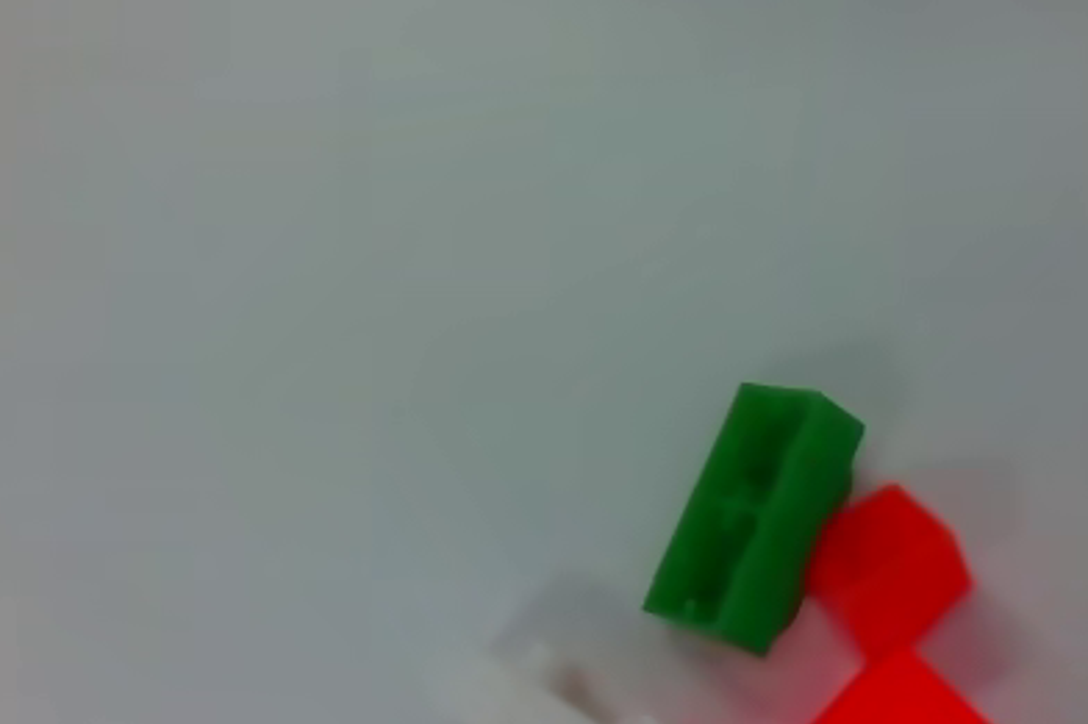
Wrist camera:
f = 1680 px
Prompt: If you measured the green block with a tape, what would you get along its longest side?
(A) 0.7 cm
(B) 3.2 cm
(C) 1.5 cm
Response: B

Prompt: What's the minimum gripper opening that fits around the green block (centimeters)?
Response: 1.6 cm

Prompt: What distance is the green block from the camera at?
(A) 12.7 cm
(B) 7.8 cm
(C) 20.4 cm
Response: C

